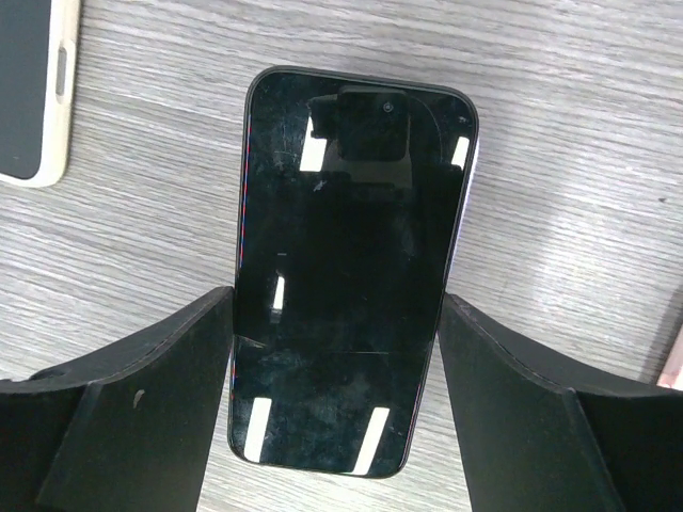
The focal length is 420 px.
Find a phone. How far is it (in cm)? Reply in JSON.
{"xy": [356, 162], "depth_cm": 13.4}
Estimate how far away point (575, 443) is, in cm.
6.2
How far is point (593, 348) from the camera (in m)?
0.169
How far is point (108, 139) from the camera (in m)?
0.186
